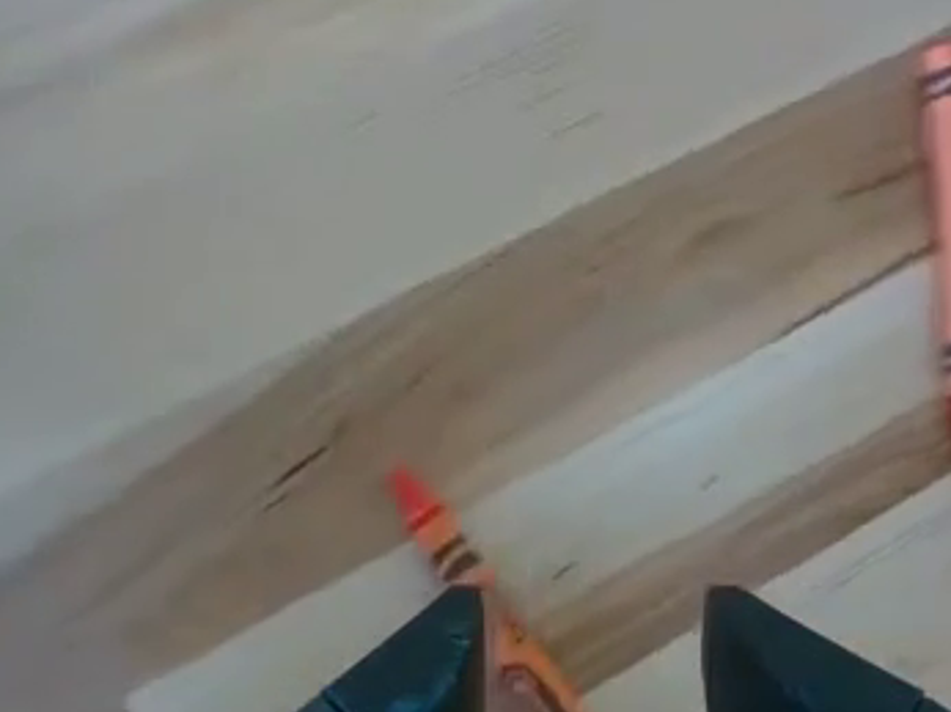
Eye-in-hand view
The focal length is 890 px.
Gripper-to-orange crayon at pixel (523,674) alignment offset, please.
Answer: left 1.0 centimeters and down 4.2 centimeters
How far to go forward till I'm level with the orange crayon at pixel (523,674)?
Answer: about 5.7 centimeters
